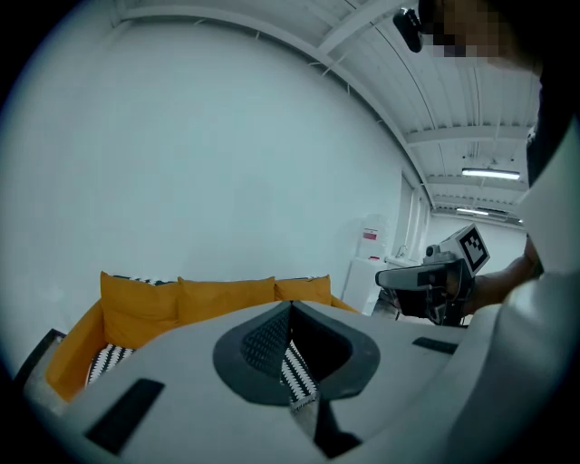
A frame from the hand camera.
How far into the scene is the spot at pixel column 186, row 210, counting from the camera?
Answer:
about 25.9 inches
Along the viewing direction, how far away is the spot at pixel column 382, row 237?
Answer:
about 46.9 inches
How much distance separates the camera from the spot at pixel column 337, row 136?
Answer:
about 43.3 inches
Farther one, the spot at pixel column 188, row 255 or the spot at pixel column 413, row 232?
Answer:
the spot at pixel column 413, row 232
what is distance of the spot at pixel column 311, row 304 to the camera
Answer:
about 3.9 inches
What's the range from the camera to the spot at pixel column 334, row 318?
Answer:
about 2.9 inches
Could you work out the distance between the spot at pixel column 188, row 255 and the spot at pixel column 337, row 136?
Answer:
about 60.6 inches
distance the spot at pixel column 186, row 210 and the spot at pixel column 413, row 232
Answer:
about 181.7 inches
